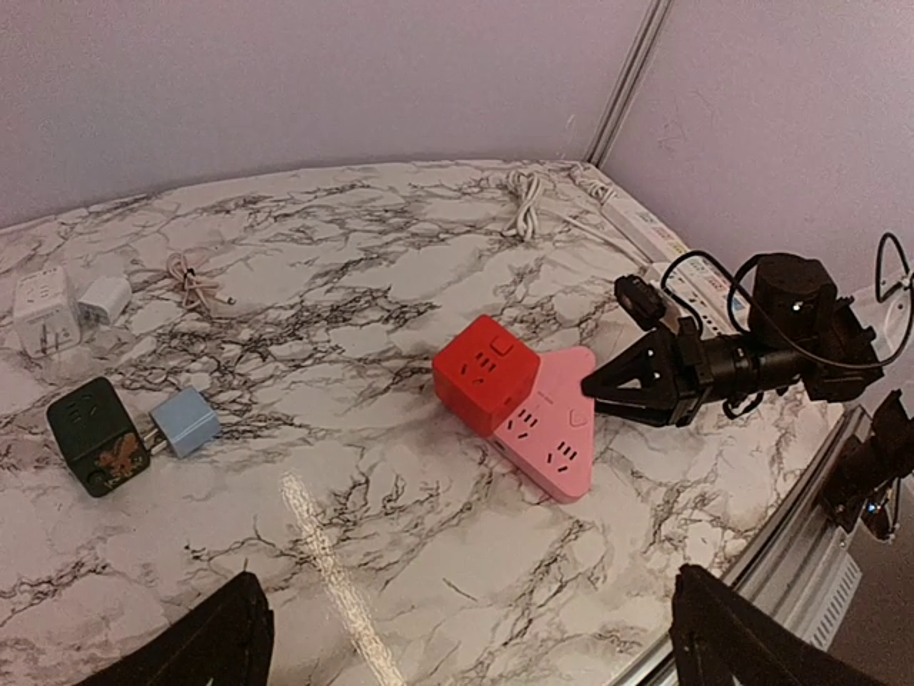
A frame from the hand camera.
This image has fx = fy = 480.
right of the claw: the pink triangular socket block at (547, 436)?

yep

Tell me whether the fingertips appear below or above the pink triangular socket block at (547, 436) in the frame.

below

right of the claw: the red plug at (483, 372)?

yep

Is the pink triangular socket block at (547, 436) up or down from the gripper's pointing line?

down

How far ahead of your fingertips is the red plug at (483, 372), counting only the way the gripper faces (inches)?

9.7 inches

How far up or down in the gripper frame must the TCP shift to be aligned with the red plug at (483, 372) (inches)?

2.7 inches down

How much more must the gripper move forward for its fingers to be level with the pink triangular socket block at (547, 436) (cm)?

25.8 centimetres

